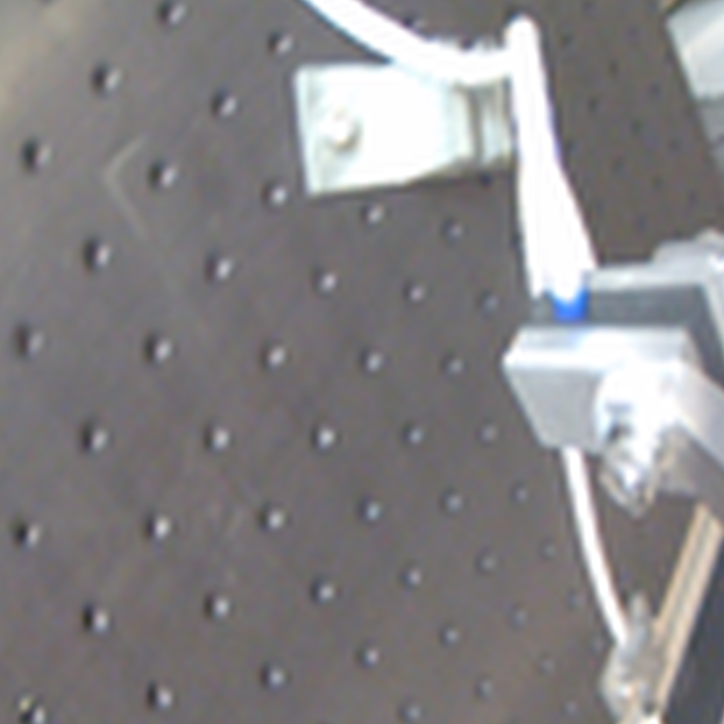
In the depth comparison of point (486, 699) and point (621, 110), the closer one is point (486, 699).
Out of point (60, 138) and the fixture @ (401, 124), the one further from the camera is the fixture @ (401, 124).
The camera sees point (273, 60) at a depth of 21.3 cm.
